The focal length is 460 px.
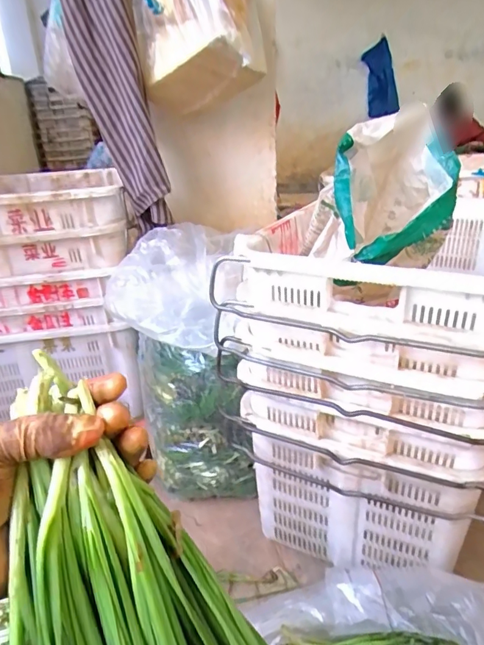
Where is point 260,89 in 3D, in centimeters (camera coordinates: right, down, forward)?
(4.5, -56.9, 113.3)

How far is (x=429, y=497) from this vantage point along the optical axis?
2.557 feet

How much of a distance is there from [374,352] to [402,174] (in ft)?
1.069

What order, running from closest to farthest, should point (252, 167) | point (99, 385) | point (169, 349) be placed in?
point (99, 385), point (169, 349), point (252, 167)

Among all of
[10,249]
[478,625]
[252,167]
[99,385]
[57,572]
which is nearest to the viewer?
[57,572]

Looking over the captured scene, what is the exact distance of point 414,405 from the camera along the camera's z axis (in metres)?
0.727

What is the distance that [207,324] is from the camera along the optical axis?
0.983m

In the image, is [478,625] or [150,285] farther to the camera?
[150,285]

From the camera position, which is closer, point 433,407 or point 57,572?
point 57,572

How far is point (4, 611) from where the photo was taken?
2.395 feet

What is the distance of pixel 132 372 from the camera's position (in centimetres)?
129.4

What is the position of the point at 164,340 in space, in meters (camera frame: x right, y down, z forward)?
(-0.160, 0.037, 0.953)

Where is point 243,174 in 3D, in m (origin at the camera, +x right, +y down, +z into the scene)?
(0.004, -0.434, 1.353)

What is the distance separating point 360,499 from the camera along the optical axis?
84.4cm

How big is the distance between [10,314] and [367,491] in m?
0.970

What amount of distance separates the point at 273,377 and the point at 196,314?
248mm

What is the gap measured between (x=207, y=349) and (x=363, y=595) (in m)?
0.525

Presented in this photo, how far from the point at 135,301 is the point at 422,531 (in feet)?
2.397

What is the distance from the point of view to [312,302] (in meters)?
0.737

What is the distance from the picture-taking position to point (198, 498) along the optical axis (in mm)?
1104

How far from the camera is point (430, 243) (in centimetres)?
74.8

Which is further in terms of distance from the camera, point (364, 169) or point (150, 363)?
point (150, 363)

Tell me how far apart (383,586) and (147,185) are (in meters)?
0.966
